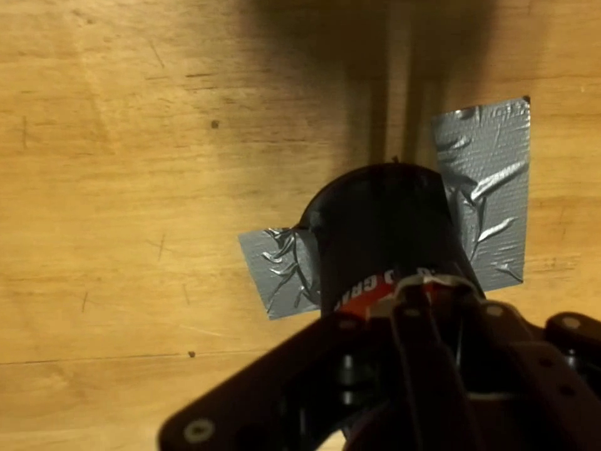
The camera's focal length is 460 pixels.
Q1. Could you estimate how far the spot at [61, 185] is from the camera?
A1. about 25.1 cm

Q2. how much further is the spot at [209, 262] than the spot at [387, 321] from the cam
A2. about 14.9 cm

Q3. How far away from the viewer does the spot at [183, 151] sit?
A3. about 23.8 cm

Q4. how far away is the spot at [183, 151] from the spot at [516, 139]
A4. about 16.9 cm

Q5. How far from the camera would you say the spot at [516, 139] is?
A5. about 22.6 cm

